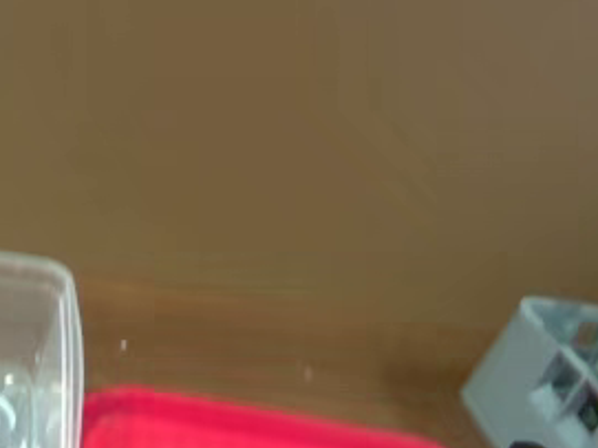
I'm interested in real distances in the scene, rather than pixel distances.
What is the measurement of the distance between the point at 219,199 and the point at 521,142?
275mm

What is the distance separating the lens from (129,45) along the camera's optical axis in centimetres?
54.6

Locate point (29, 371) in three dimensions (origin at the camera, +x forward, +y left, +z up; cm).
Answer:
(47.3, 18.6, -10.3)

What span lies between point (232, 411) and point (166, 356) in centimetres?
8.2

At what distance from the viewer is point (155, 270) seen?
646 mm

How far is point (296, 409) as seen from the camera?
56.1 centimetres

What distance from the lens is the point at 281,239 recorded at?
2.185 feet

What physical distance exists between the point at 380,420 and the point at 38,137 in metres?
0.356

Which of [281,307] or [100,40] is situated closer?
[100,40]

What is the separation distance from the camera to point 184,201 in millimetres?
621

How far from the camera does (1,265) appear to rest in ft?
1.367

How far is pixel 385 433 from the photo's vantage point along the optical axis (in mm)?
576

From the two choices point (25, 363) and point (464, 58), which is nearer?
point (25, 363)

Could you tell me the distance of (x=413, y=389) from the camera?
0.644 metres

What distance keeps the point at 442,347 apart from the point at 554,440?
0.560ft

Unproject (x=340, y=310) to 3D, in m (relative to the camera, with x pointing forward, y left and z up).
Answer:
(0.722, -0.038, -0.084)

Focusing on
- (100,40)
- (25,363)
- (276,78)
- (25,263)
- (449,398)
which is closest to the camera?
(25,263)

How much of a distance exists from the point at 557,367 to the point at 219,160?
12.00 inches

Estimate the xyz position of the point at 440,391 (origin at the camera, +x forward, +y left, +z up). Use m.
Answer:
(0.654, -0.118, -0.145)

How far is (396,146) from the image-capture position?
0.654 m

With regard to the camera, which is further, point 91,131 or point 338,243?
point 338,243

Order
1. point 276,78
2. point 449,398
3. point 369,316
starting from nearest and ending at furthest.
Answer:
point 276,78 < point 449,398 < point 369,316

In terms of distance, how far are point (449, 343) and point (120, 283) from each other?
32.6 cm
